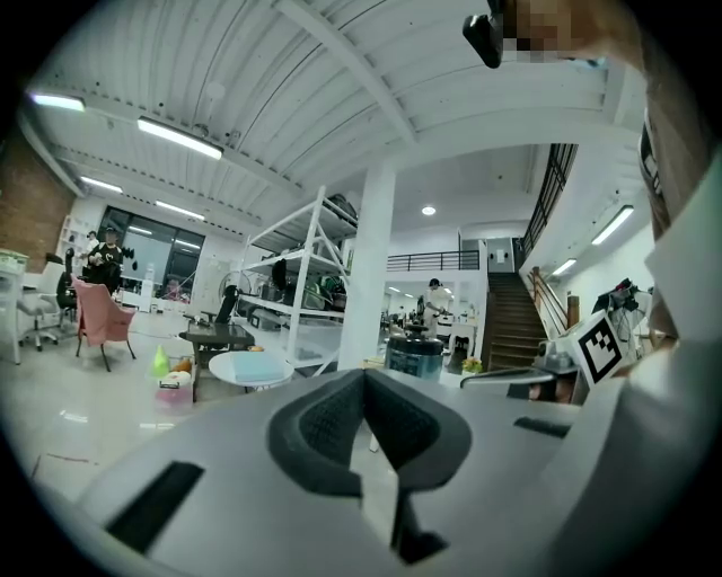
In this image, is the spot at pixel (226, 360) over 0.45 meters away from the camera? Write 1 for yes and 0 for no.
1
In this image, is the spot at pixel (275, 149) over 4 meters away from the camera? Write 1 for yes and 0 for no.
0
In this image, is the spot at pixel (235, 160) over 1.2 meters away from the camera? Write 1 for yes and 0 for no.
1
